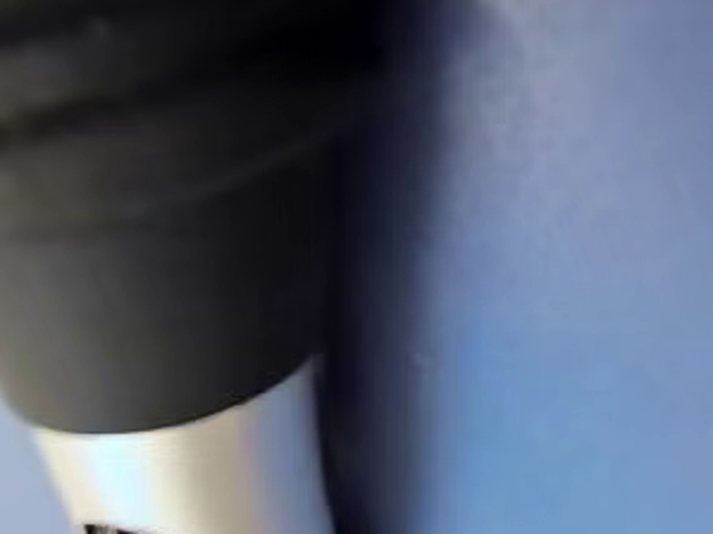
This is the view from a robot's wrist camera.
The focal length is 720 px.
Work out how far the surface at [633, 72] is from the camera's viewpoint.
About 7.1 centimetres.

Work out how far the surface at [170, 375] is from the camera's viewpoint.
About 7.5 centimetres.

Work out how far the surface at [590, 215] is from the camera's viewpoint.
About 7.4 centimetres.

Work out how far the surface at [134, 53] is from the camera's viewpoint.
About 6.4 centimetres.

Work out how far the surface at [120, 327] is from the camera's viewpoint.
About 7.5 centimetres.

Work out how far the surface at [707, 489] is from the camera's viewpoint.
About 7.7 centimetres.

